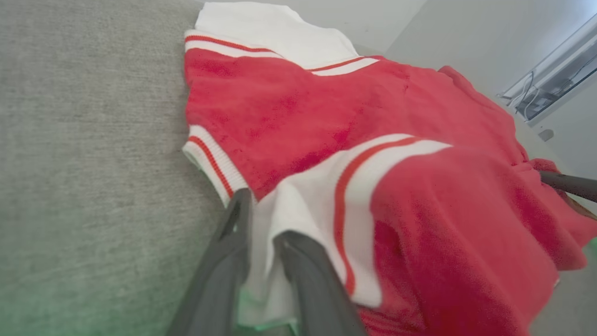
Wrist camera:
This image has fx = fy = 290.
line length point <103, 220> to point <296, 166> (centimetres)	7.3
point <103, 220> depth (centimetres)	8.6
point <166, 10> distance to camera (centimetres)	17.5
depth offset point <83, 76> relative to point <3, 171> (centimetres)	3.4
